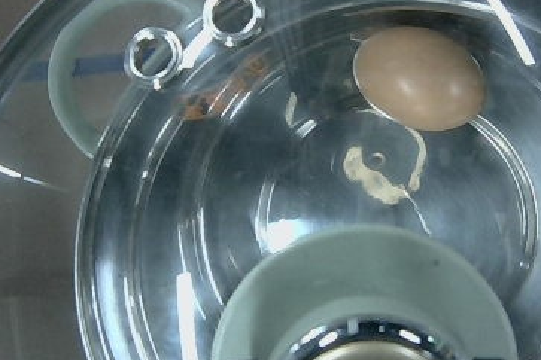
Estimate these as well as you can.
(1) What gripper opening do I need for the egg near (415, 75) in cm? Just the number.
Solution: 6
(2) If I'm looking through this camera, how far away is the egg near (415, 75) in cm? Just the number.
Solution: 27
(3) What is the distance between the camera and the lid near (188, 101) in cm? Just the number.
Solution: 25
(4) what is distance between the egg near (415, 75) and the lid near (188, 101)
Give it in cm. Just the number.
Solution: 9
